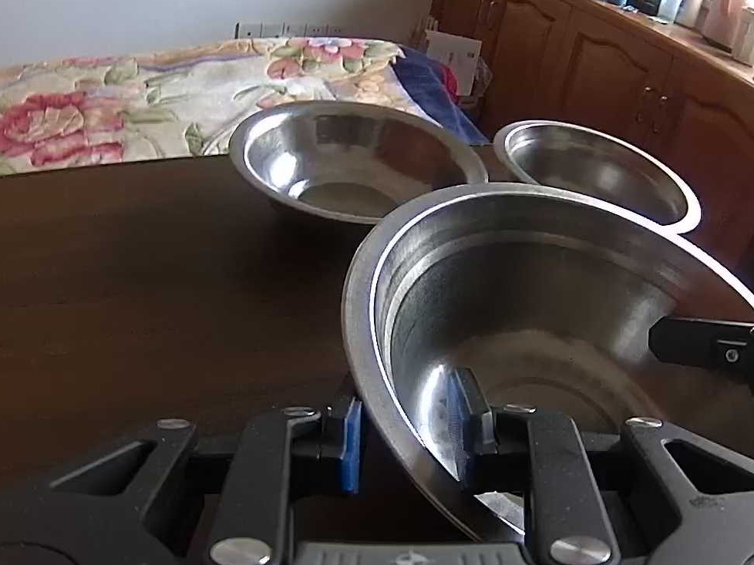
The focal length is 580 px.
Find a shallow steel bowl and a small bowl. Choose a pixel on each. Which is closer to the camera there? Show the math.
Shallow steel bowl: at (539, 289), depth ≈ 23.3 cm
Small bowl: at (333, 160), depth ≈ 33.0 cm
Depths: 23.3 < 33.0
Answer: shallow steel bowl
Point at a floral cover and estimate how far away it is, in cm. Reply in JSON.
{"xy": [12, 132], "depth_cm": 81.1}
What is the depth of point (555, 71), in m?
1.647
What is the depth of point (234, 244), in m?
0.283
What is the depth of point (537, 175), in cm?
36.7
